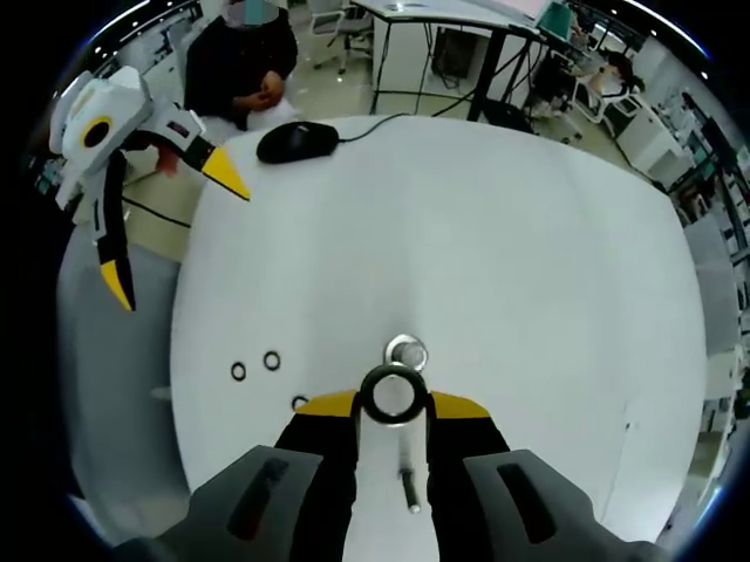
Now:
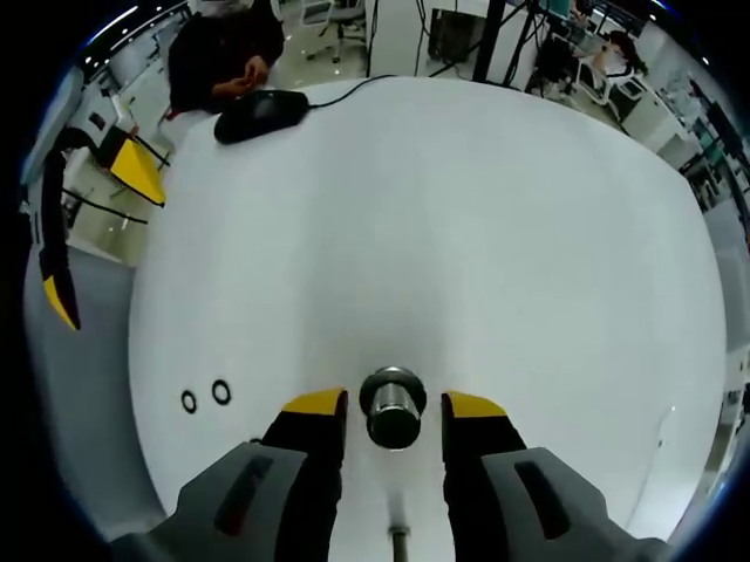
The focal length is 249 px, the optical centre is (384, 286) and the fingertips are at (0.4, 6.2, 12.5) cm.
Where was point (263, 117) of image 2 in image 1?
[299, 146]
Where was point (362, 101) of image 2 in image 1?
[384, 138]
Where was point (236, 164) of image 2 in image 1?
[275, 183]
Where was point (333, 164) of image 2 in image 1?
[361, 194]
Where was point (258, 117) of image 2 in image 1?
[295, 146]
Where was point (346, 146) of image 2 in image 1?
[371, 180]
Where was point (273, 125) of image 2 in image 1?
[308, 154]
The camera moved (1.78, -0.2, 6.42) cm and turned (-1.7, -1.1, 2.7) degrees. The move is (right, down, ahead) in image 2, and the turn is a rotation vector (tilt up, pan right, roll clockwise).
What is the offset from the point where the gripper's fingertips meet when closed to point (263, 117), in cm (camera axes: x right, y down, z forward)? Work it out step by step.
Match in image 1: (299, 146)
Lens distortion: too large to triangulate
Depth by eye ≈ 18.1 cm
Right of the camera ≈ -11.9 cm
Down from the camera ≈ -16.6 cm
From the fingertips = (right, down, depth) - fingertips = (-11.9, -16.6, 18.1) - (0.4, 6.2, 12.5) = (-12.3, -22.8, 5.6) cm
Between the fingers? no
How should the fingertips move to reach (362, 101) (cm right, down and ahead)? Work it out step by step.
Match in image 1: (384, 138)
Lens distortion: too large to triangulate
Depth by eye ≈ 20.6 cm
Right of the camera ≈ -2.3 cm
Down from the camera ≈ -19.3 cm
From the fingertips = (right, down, depth) - fingertips = (-2.3, -19.3, 20.6) - (0.4, 6.2, 12.5) = (-2.7, -25.5, 8.1) cm
Between the fingers? no
